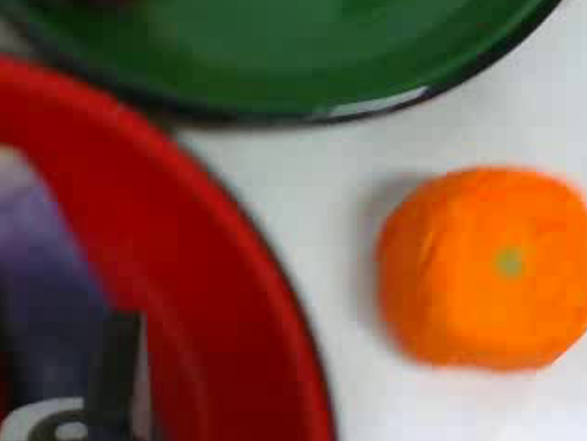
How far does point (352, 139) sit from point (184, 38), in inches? About 2.4 in.
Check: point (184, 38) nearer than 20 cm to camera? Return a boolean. False
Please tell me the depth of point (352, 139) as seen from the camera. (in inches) About 14.0 in.
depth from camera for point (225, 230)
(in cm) About 30.9 cm.
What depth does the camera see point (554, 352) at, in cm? About 30.8 cm.
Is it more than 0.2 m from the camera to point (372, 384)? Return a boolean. True
